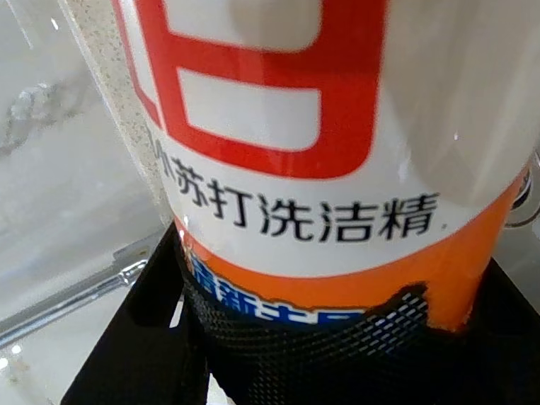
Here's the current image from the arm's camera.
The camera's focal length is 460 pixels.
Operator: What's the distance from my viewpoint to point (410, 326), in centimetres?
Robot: 7.5 cm.
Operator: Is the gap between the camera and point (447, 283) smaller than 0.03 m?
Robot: No.
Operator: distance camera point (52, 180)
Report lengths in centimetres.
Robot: 45.5 cm.
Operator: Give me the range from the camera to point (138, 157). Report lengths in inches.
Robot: 18.7 in.
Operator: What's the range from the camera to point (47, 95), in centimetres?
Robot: 43.2 cm.
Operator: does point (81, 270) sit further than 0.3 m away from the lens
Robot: Yes.
